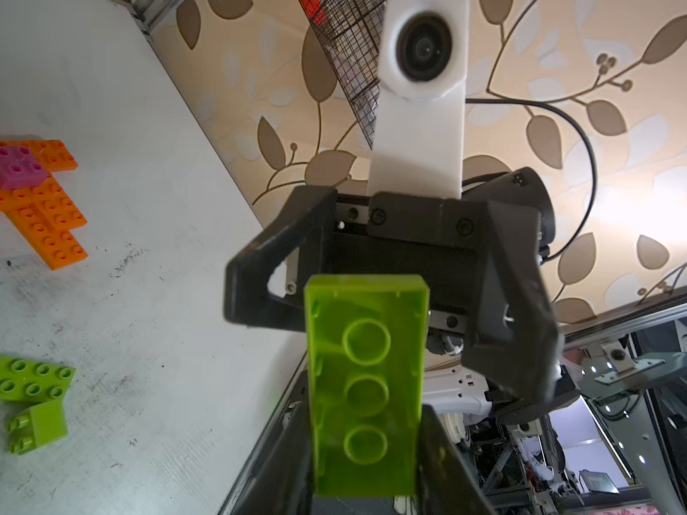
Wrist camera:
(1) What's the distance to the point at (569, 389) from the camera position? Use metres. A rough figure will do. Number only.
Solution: 0.36
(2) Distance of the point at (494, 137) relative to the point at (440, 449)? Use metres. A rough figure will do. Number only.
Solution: 0.64
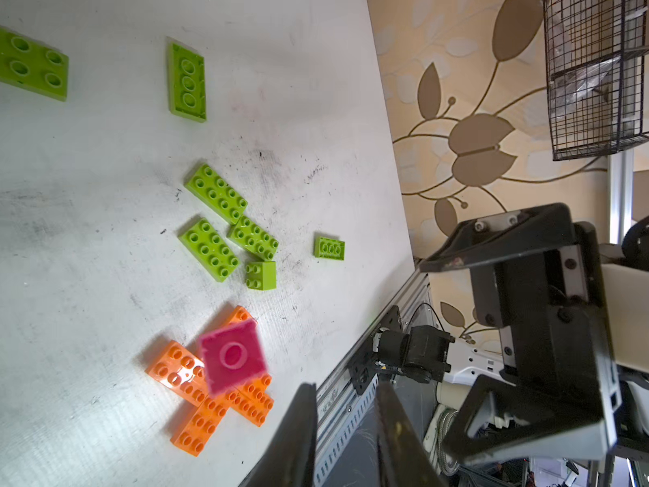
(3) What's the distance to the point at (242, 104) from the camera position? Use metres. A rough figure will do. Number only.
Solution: 0.35
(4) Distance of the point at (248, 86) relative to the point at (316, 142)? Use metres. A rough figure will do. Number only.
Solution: 0.13
